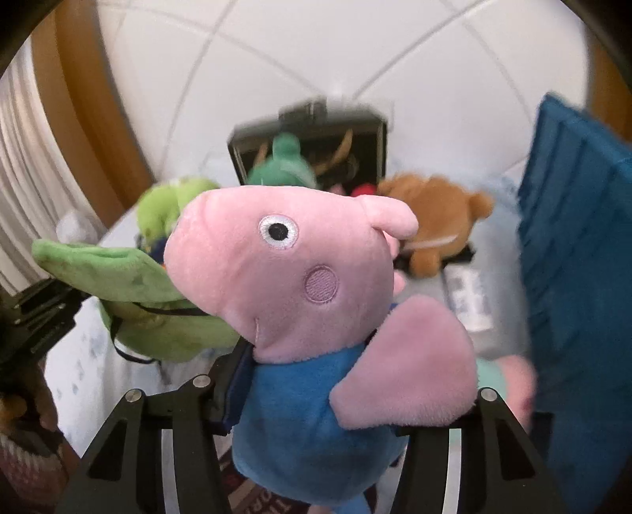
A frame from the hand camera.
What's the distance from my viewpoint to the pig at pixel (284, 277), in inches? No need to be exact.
Approximately 3 in

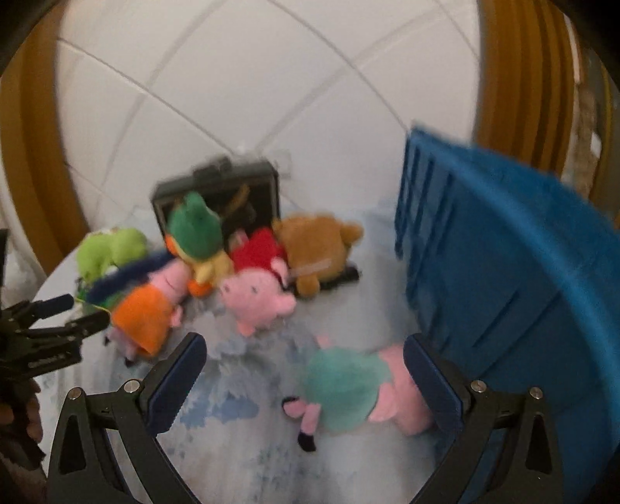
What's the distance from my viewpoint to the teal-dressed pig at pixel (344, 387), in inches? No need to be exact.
Approximately 9 in

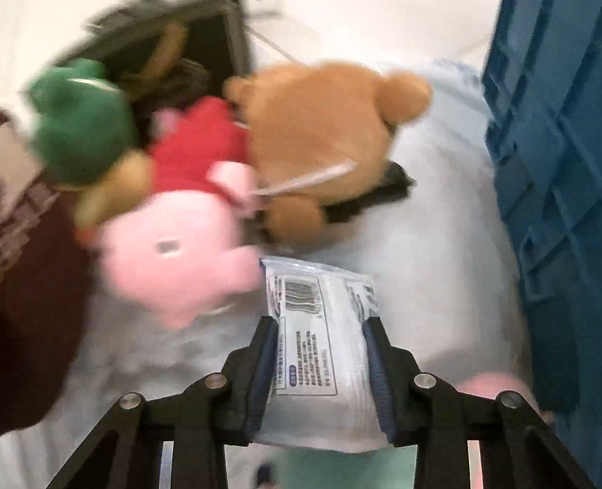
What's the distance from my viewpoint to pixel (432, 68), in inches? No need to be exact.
Approximately 15 in

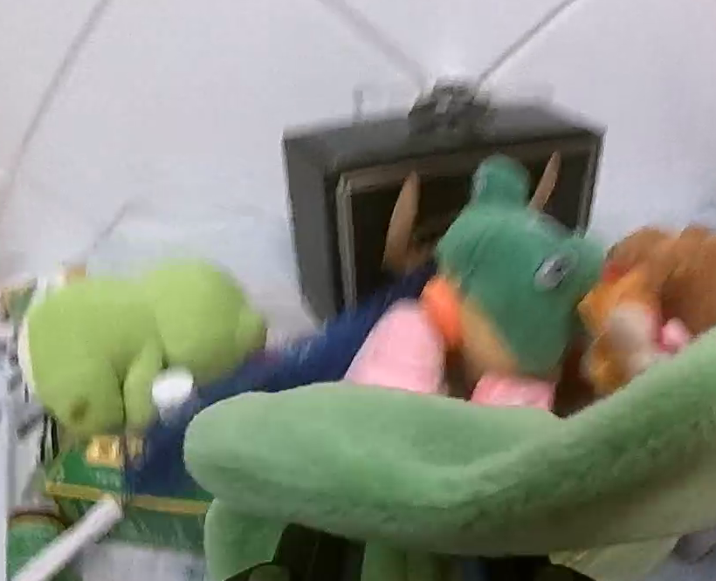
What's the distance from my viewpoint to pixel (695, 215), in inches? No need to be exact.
Approximately 28 in

